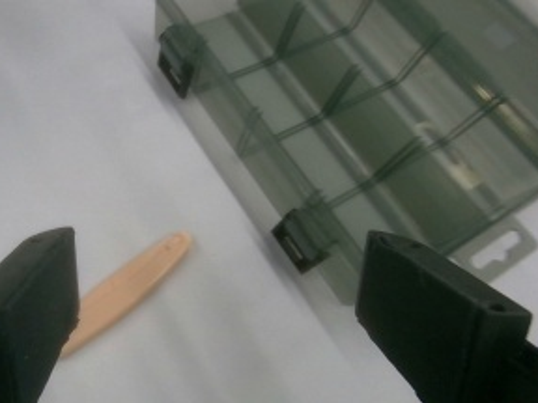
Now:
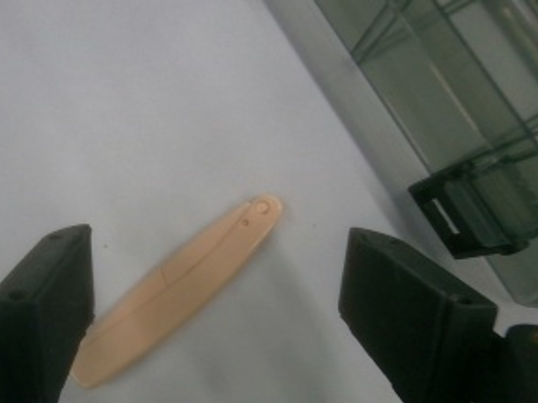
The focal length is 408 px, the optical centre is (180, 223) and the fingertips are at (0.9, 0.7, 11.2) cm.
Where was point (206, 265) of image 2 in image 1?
[142, 275]
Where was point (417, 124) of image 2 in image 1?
[273, 192]
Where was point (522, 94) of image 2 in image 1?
[330, 178]
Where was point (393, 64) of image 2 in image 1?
[260, 159]
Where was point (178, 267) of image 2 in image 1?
[122, 277]
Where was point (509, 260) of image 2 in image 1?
[331, 274]
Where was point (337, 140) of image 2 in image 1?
[227, 202]
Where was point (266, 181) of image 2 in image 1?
[181, 225]
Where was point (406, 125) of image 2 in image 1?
[268, 194]
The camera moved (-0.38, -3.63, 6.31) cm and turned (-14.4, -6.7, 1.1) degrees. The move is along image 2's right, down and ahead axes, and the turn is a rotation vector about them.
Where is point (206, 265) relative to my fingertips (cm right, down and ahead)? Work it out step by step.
In image 1: (142, 275)
Lens distortion: small
With the camera's turn undone = (142, 275) rotated by (14.4, 6.7, -1.1) degrees = (190, 172)
Disparity in y = 172 - 265 = -93 px
Pixels from centre = 172 - 223 = -51 px
Depth = (focal length · move down - pixels from centre · move ahead) / disparity = (408 · (-3.63) - (-51) · 6.31) / (-93) = (-1481.04 - (-321.81)) / (-93) = -1159.23 / (-93) = 12.5 cm
Right of the camera = (x - centre x) · depth / focal length = (206 - 180) · 12.5 / 408 = 0.8 cm
Down from the camera = (y - centre y) · depth / focal length = (265 - 223) · 12.5 / 408 = 1.3 cm
From the fingertips = (right, down, depth) - fingertips = (0.8, 1.3, 12.5) - (0.9, 0.7, 11.2) = (-0.1, 0.6, 1.3) cm
If I closed now, would that point be between the fingertips? maybe
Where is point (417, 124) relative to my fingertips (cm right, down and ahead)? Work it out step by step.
In image 1: (273, 192)
Lens distortion: small
With the camera's turn undone = (273, 192) rotated by (14.4, 6.7, -1.1) degrees = (330, 79)
Disparity in x = 330 - 417 = -87 px
Pixels from centre = 330 - 180 = 150 px
Depth = (focal length · move right - pixels from centre · move ahead) / disparity = (408 · (-0.38) - 150 · 6.31) / (-87) = (-155.04 - 946.5) / (-87) = -1101.54 / (-87) = 12.7 cm
Right of the camera = (x - centre x) · depth / focal length = (417 - 180) · 12.7 / 408 = 7.4 cm
Down from the camera = (y - centre y) · depth / focal length = (124 - 223) · 12.7 / 408 = -3.1 cm
From the fingertips = (right, down, depth) - fingertips = (7.4, -3.1, 12.7) - (0.9, 0.7, 11.2) = (6.5, -3.8, 1.5) cm
If I closed now, would that point be between the fingertips? no
